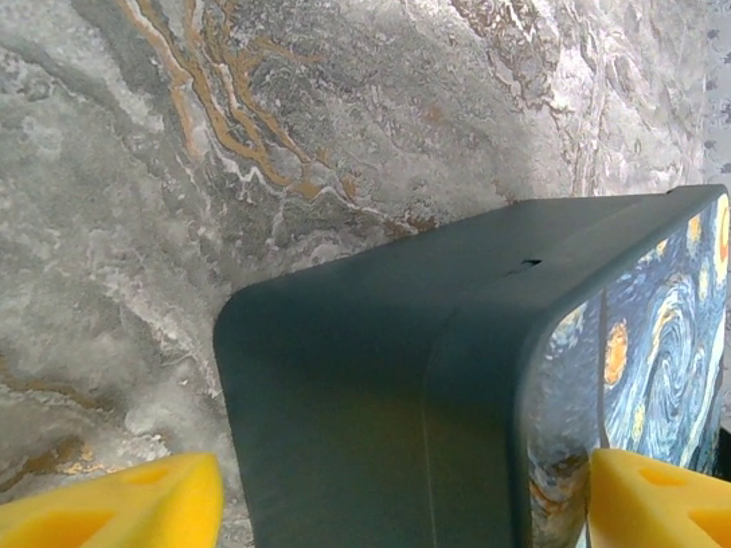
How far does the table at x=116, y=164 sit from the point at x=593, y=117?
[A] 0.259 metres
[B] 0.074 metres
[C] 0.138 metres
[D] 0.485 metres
[A] 0.259 metres
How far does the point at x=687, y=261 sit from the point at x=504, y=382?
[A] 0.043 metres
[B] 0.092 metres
[B] 0.092 metres
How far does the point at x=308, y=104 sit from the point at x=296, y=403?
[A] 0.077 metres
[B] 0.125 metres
[A] 0.077 metres
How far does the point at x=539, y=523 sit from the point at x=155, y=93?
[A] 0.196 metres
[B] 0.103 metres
[B] 0.103 metres
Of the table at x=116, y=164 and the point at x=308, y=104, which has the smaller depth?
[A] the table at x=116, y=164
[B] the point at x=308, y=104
[A] the table at x=116, y=164
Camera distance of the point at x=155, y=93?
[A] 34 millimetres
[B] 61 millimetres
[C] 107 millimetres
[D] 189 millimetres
[C] 107 millimetres
